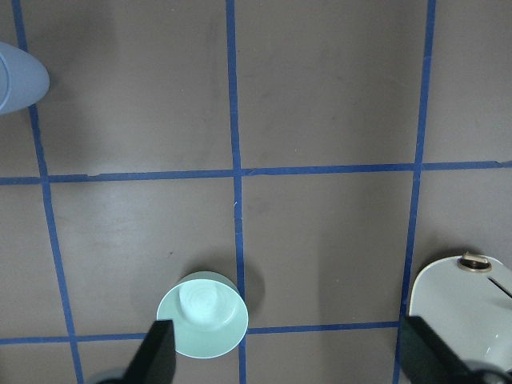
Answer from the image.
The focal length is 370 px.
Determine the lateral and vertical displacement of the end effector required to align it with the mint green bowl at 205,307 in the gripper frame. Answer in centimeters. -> 8.7 left and 14.5 down
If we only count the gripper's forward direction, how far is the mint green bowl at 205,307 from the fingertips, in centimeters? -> 35.1
